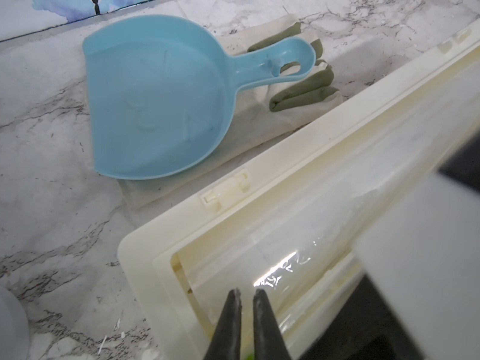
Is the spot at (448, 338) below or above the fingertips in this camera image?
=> below
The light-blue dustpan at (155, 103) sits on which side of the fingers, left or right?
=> left
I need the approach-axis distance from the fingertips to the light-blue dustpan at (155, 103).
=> ~14.0 centimetres
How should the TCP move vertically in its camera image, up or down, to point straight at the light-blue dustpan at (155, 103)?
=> up
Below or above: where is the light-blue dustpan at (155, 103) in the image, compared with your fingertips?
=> above
